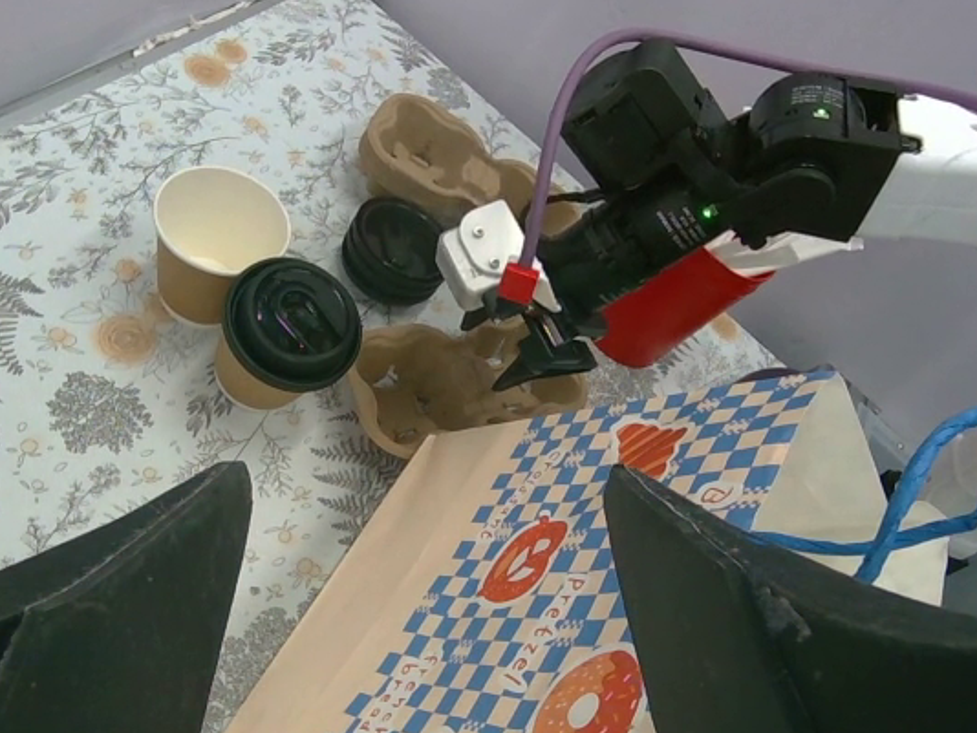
* **the black lid at x=291, y=318 left or right of hand:** left
* **the paper cup at x=222, y=222 left/right of gripper:** left
* **fingertip advance needed to reach the black lid at x=291, y=318:** 0.231 metres
